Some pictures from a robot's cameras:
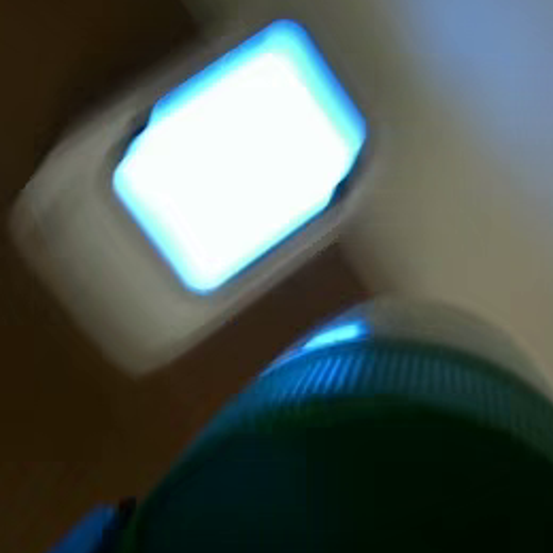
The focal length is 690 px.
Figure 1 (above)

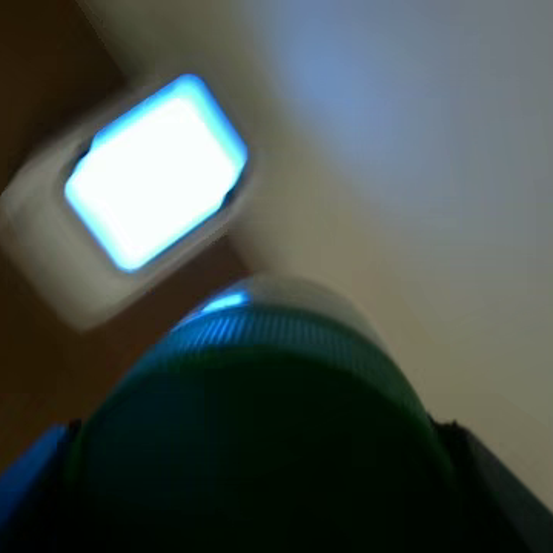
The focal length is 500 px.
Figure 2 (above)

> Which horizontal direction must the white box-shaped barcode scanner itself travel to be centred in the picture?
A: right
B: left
A
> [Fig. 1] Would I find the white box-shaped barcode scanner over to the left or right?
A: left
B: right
A
